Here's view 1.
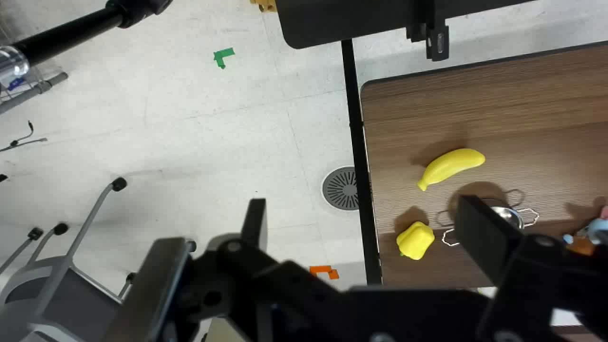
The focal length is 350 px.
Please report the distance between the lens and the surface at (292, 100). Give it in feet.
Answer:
Maybe 4.3 ft.
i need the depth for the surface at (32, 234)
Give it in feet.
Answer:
About 6.0 ft from the camera.
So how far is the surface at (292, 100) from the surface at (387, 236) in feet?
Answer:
2.6 ft
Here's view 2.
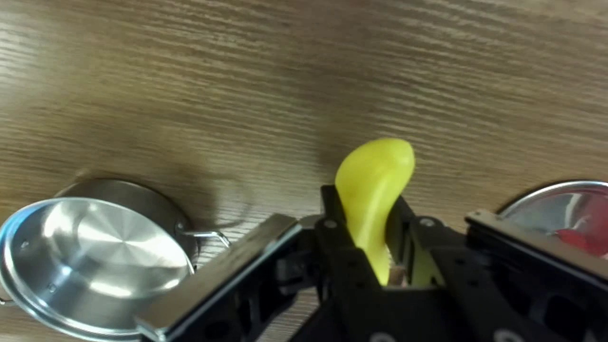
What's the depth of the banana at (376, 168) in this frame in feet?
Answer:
Depth: 0.5 ft.
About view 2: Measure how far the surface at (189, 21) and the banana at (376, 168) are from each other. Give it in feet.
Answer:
About 0.3 ft.
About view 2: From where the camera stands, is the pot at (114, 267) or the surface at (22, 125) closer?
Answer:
Going with the surface at (22, 125).
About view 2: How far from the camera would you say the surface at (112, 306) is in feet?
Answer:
Looks like 0.7 ft.
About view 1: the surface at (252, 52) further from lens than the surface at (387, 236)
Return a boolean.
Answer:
true
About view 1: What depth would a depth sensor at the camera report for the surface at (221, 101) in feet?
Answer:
I'd say 4.4 ft.
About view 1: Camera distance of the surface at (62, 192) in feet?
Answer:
Roughly 5.5 ft.
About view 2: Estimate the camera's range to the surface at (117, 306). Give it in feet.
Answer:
The surface at (117, 306) sits about 0.7 ft away.
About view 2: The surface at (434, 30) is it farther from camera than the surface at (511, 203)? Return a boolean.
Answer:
false
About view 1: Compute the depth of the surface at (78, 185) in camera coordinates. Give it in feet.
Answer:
Depth: 5.4 ft.
